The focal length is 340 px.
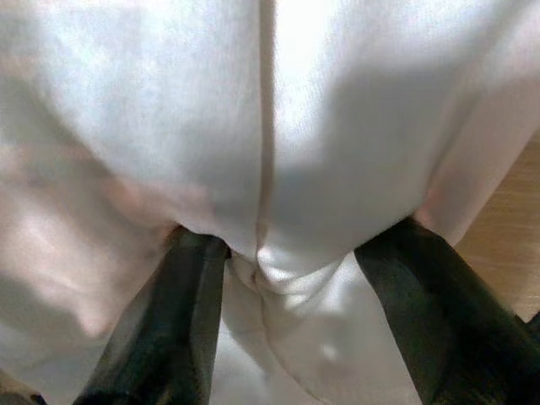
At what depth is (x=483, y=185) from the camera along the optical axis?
0.081 metres

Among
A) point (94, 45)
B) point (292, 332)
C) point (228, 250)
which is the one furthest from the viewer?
point (292, 332)

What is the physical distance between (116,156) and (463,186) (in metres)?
0.076

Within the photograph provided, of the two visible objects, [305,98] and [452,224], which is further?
[452,224]

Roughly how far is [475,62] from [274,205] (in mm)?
45

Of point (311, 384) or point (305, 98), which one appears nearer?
point (305, 98)

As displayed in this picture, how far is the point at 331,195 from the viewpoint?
69mm

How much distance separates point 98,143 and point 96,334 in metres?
0.074

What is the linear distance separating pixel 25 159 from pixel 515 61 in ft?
0.319

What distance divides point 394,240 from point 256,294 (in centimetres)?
4.8

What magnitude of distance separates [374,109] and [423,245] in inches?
1.16

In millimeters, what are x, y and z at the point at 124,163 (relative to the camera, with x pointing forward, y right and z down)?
(66, -28, -7)

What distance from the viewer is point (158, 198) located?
7.2 centimetres

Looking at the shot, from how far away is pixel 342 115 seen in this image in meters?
0.061

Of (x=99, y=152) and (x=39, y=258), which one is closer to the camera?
(x=99, y=152)

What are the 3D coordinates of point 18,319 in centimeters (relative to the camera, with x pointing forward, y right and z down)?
(10.3, -7.6, 3.7)

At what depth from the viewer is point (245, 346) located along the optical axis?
0.387 ft

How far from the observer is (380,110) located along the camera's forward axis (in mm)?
62

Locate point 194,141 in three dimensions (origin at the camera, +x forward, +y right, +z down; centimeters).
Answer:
(6.0, -1.3, -1.0)

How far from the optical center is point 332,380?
4.72 inches

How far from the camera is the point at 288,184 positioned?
68 millimetres

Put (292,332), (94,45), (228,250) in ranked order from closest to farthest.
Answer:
1. (94,45)
2. (228,250)
3. (292,332)

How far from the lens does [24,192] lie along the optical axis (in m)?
0.078
